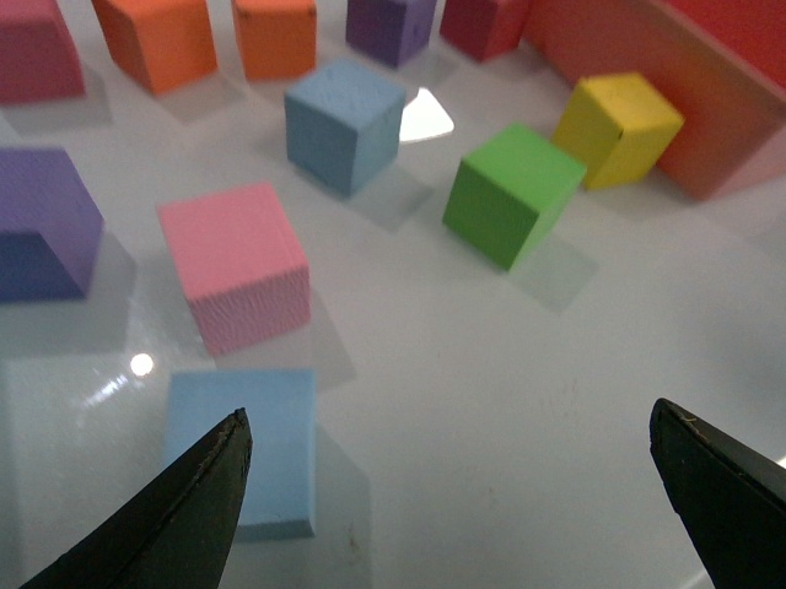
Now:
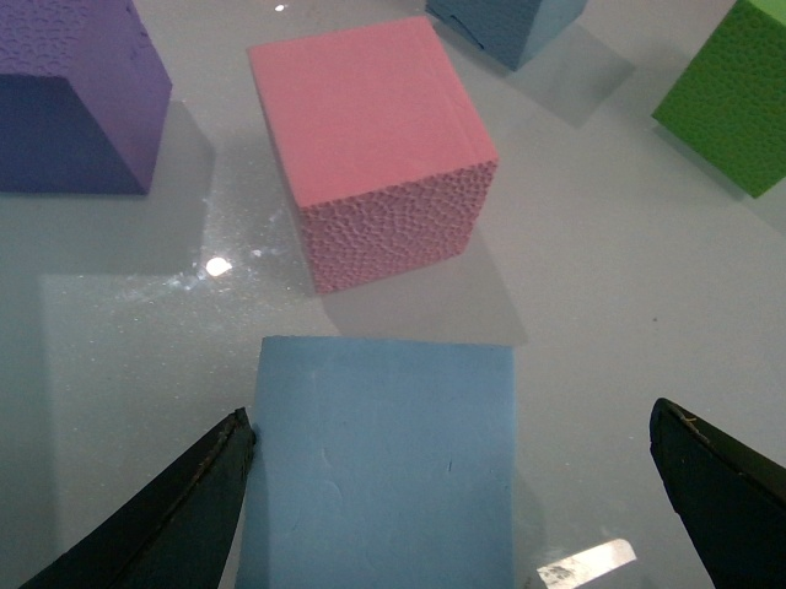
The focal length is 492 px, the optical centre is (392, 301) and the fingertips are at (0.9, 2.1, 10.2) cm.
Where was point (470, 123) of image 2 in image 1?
[293, 245]
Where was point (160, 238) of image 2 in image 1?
[97, 328]
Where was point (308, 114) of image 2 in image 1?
[194, 246]
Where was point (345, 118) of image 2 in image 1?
[217, 247]
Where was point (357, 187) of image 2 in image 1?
[223, 287]
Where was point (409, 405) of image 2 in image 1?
[253, 403]
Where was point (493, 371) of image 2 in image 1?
[302, 381]
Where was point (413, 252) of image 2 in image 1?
[272, 324]
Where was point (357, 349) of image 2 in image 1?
[226, 376]
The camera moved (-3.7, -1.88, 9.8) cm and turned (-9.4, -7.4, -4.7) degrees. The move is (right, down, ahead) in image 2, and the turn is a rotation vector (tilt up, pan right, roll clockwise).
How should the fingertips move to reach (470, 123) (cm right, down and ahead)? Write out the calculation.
In image 1: (293, 245)
Lens distortion: small
Corrected for the turn = (293, 245) rotated by (9.4, 7.4, 4.7) degrees = (364, 157)
Parallax in x = 364 - 470 = -106 px
Pixels from centre = 364 - 392 = -28 px
Depth = (focal length · move right - pixels from centre · move ahead) / parallax = (492 · (-3.7) - (-28) · 9.8) / (-106) = (-1820.4 - (-274.4)) / (-106) = -1546 / (-106) = 14.6 cm
Right of the camera = (x - centre x) · depth / focal length = (470 - 392) · 14.6 / 492 = 2.3 cm
Down from the camera = (y - centre y) · depth / focal length = (123 - 301) · 14.6 / 492 = -5.3 cm
Offset = (right, down, depth) - fingertips = (2.3, -5.3, 14.6) - (0.9, 2.1, 10.2) = (1.4, -7.4, 4.4) cm
Is that point where the fingertips would close? no
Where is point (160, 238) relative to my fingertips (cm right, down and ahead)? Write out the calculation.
In image 1: (97, 328)
Lens distortion: small, but the point shifts too little to triangulate reliably
Depth ≈ 19.4 cm
Right of the camera = (x - centre x) · depth / focal length = (160 - 392) · 19.4 / 492 = -9.1 cm
Down from the camera = (y - centre y) · depth / focal length = (238 - 301) · 19.4 / 492 = -2.5 cm
Offset = (right, down, depth) - fingertips = (-9.1, -2.5, 19.4) - (0.9, 2.1, 10.2) = (-10.0, -4.6, 9.2) cm
Is that point where the fingertips would close? no
